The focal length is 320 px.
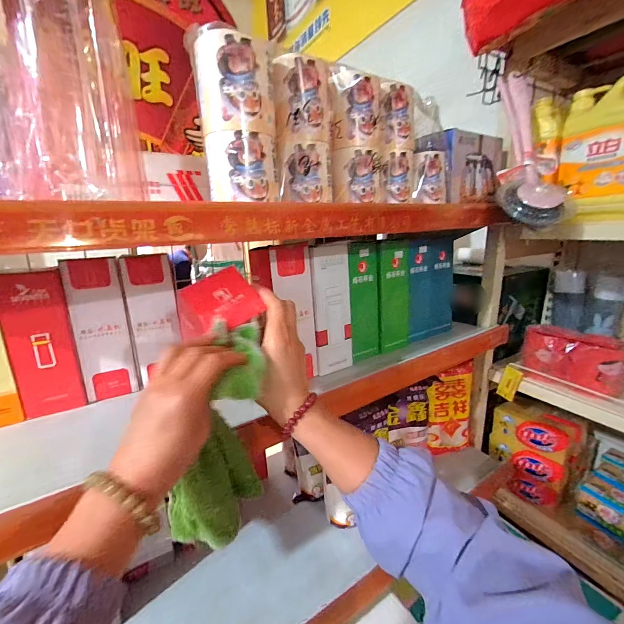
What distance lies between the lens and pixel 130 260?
47.5cm

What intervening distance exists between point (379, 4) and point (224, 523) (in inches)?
77.44

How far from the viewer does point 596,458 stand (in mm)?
812

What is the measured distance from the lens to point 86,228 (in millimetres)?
251

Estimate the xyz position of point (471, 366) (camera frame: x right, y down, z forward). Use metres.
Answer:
(0.393, 0.134, 0.786)

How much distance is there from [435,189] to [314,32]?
195.7 centimetres

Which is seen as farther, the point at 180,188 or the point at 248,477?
the point at 180,188

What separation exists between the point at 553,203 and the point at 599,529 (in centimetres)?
68.8

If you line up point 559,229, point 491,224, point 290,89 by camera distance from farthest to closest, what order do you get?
point 491,224
point 559,229
point 290,89

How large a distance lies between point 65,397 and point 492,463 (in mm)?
858

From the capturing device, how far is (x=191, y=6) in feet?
1.597

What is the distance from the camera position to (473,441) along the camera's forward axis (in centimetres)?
82.8

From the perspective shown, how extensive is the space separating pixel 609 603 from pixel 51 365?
35.94 inches

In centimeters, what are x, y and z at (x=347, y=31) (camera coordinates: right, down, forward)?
(18.1, -143.1, 162.8)

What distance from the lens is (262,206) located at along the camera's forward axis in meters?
0.333

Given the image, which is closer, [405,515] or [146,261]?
[405,515]

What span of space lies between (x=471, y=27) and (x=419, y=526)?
78.0 centimetres

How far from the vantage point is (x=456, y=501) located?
28.6cm

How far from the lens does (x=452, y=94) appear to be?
109.5 centimetres

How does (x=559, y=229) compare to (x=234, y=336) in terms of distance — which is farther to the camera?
(x=559, y=229)

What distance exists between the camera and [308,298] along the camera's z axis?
0.505 m

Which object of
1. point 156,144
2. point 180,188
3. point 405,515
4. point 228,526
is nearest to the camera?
point 405,515

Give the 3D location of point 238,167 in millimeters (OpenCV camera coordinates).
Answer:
(-77, -151, 334)
